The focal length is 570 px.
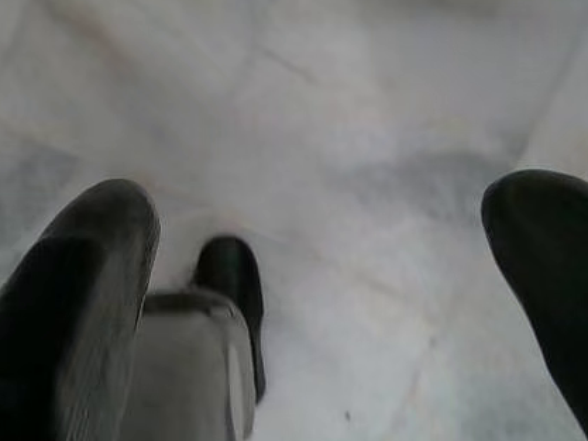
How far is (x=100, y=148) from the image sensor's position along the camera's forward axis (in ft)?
2.108

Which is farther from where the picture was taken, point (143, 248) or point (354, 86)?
point (354, 86)

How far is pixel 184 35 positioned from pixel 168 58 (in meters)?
0.032

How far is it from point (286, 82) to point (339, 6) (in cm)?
10.5

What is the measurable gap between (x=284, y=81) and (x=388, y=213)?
191mm

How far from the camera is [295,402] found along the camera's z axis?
2.153 ft

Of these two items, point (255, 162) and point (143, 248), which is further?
point (255, 162)

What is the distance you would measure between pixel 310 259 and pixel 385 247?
0.085 m

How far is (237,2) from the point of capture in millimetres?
634

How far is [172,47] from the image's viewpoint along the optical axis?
0.637 m

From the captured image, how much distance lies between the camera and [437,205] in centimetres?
64.6

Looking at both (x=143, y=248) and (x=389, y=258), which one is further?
(x=389, y=258)

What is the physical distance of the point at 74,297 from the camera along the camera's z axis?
6.5cm

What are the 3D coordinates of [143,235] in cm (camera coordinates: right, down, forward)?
(-2.5, 0.3, 9.0)

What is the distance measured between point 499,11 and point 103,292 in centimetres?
66.6

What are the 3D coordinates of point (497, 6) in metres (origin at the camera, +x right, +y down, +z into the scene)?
(0.226, -0.240, 0.635)

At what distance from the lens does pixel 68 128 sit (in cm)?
64.1

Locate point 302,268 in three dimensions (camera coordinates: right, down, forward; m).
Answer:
(0.008, 0.054, 0.650)

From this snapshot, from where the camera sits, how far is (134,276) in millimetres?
83

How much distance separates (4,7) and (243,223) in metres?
0.392

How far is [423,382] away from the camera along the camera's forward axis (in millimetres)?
656
